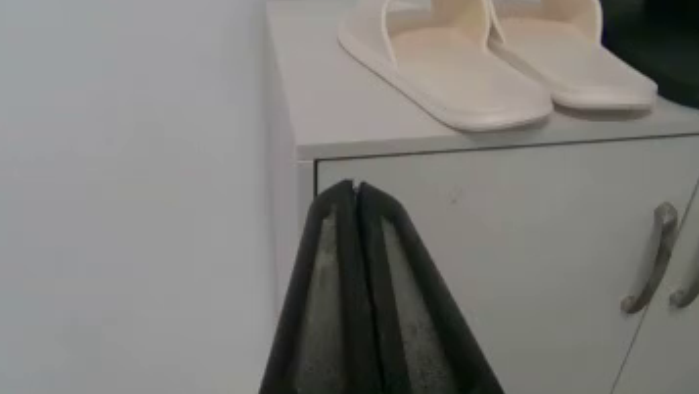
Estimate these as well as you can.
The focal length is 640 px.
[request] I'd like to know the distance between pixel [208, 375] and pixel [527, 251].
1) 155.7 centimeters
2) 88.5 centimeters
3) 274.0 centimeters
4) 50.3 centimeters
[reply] 4
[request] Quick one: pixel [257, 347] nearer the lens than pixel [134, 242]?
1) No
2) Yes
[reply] 1
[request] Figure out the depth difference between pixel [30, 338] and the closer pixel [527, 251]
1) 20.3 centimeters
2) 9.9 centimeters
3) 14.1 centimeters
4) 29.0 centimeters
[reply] 4
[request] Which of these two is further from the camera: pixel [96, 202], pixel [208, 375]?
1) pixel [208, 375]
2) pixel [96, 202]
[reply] 1
